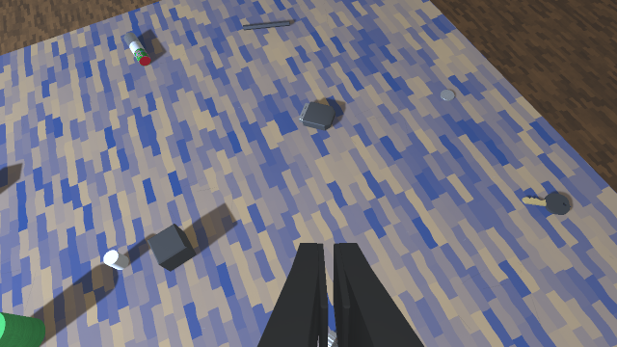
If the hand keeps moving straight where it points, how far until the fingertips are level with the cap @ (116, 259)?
25.2 centimeters.

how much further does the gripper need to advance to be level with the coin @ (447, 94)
About 39.5 centimeters along the axis.

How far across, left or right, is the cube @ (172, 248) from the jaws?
Roughly 15.1 centimeters left.

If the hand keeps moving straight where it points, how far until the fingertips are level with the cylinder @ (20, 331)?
That'd be 20.0 centimeters.

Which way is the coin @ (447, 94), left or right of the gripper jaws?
Right, as far as I can tell.

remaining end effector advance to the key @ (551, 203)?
It's 28.1 centimeters.

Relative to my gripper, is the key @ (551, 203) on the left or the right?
The key @ (551, 203)? right.

